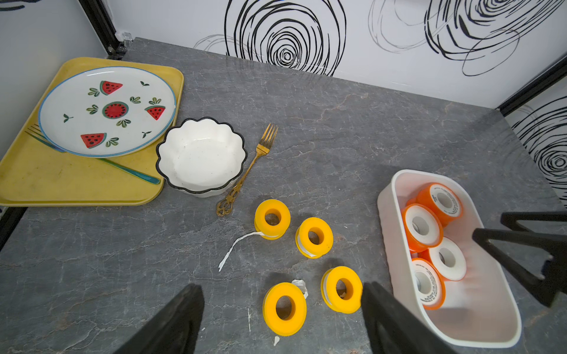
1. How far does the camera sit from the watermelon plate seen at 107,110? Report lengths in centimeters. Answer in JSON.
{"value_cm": 36.7}
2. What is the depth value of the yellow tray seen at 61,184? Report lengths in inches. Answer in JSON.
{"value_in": 11.9}
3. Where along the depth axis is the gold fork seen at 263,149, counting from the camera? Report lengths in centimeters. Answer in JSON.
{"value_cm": 40.4}
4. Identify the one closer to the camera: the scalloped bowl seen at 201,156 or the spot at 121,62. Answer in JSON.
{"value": "scalloped bowl seen at 201,156"}
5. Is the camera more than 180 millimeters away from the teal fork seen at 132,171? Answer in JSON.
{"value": true}
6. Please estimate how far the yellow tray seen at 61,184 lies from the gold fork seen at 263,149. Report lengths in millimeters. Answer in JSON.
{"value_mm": 324}
